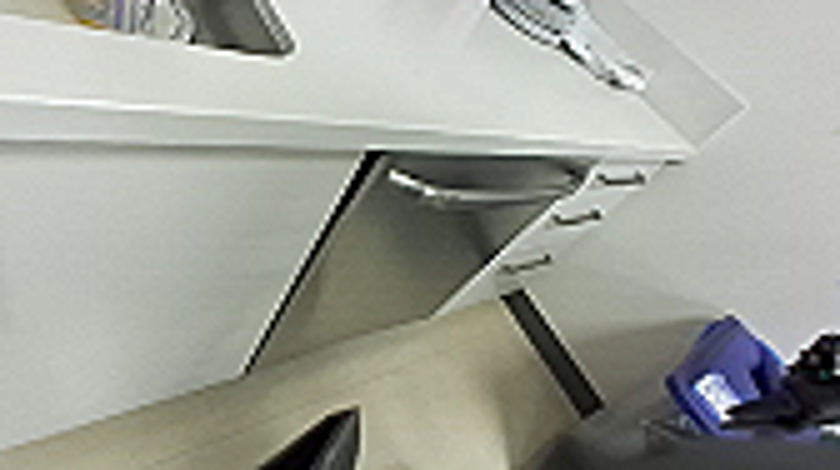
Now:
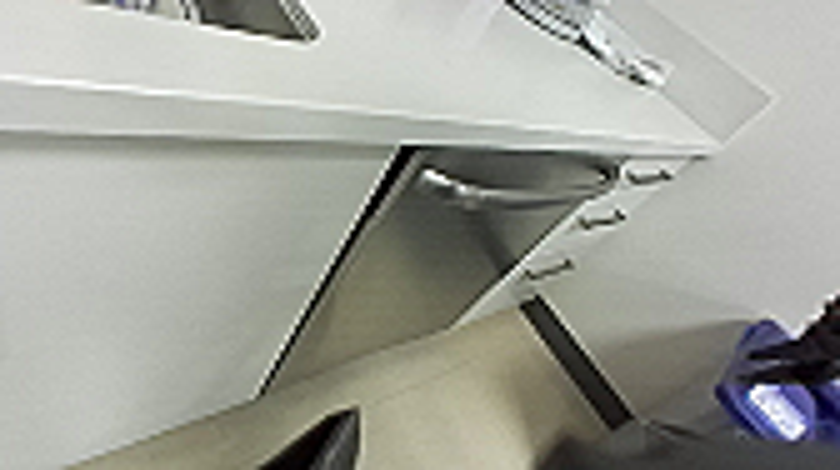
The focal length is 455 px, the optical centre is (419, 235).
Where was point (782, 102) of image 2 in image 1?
[753, 110]
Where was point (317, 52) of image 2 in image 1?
[291, 66]
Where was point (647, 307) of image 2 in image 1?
[622, 302]
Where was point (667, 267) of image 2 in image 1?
[641, 265]
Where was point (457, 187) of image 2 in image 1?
[423, 188]
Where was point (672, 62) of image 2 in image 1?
[652, 67]
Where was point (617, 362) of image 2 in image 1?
[592, 353]
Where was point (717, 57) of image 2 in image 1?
[695, 64]
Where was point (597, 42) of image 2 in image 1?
[577, 47]
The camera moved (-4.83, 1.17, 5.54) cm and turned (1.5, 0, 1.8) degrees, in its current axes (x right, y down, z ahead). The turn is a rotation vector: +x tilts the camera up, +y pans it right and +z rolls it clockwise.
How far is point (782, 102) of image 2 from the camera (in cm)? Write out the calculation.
Match in image 1: (753, 110)
Lens distortion: small
With the camera's turn undone = (753, 110) rotated by (-1.5, 0, -1.8) degrees = (747, 112)
Disparity in x = 747 - 782 = -35 px
Pixels from centre = 747 - 419 = 328 px
Depth = (focal length * move right - pixels from centre * move ahead) / disparity = (455 * (-4.83) - 328 * 5.54) / (-35) = (-2197.65 - 1817.12) / (-35) = -4014.77 / (-35) = 114.7 cm
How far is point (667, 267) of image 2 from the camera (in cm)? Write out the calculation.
Match in image 1: (641, 265)
Lens distortion: small
With the camera's turn undone = (641, 265) rotated by (-1.5, 0, -1.8) degrees = (642, 270)
Disparity in x = 642 - 667 = -25 px
Pixels from centre = 642 - 419 = 223 px
Depth = (focal length * move right - pixels from centre * move ahead) / disparity = (455 * (-4.83) - 223 * 5.54) / (-25) = (-2197.65 - 1235.42) / (-25) = -3433.07 / (-25) = 137.3 cm
